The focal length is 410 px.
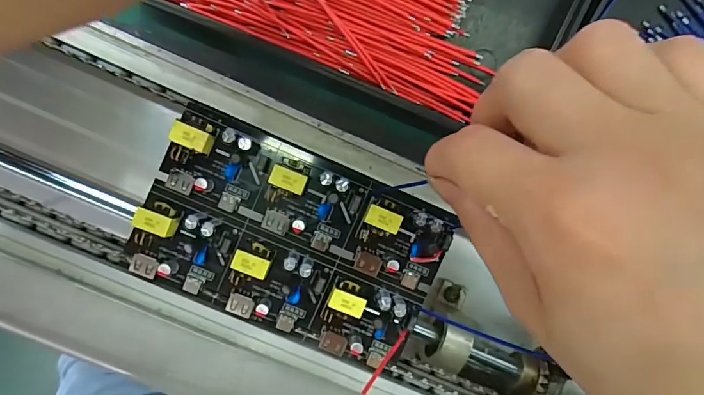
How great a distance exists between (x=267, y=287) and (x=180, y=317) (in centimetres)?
4.5

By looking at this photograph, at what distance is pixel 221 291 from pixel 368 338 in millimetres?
83

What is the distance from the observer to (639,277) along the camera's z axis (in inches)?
3.61

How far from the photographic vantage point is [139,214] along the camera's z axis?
19.9cm

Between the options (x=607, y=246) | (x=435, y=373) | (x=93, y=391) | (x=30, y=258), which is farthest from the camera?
(x=93, y=391)

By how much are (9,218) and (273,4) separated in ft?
0.570

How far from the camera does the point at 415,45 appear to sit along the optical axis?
0.617ft

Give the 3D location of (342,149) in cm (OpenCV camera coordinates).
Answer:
(-0.5, -2.5, 21.1)

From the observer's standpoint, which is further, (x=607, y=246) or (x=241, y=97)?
(x=241, y=97)

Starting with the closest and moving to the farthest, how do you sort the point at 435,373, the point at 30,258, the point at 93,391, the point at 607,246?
the point at 607,246 < the point at 30,258 < the point at 435,373 < the point at 93,391

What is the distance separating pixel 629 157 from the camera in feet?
0.320

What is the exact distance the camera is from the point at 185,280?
0.696ft

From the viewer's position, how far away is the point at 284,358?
0.212m

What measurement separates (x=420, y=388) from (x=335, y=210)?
108 millimetres

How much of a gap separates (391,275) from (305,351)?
6.0 cm

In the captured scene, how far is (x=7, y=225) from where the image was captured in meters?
0.207

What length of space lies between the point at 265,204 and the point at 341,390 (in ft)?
0.341

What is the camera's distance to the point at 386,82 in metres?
0.192

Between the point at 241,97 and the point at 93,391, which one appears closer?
the point at 241,97

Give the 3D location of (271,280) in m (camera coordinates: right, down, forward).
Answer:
(-0.043, 0.044, 0.216)

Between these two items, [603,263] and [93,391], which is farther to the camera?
[93,391]

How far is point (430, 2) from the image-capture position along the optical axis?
18.0cm

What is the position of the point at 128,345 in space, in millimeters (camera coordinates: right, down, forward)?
(-110, 73, 202)
